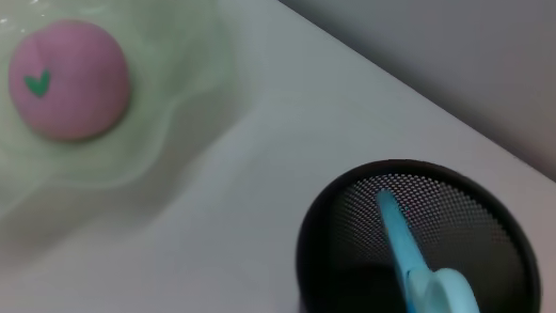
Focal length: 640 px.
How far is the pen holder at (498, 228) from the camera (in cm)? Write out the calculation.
True span ~ 8.2 cm
Edge pixels: (297, 245), (529, 245)
Span in pixels = 529 - 297 = 232 px
Depth = focal length * true span / span in pixels = 640 * 8.2 / 232 = 22.6 cm
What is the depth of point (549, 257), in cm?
33.1
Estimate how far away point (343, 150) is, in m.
0.369
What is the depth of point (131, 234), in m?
0.340
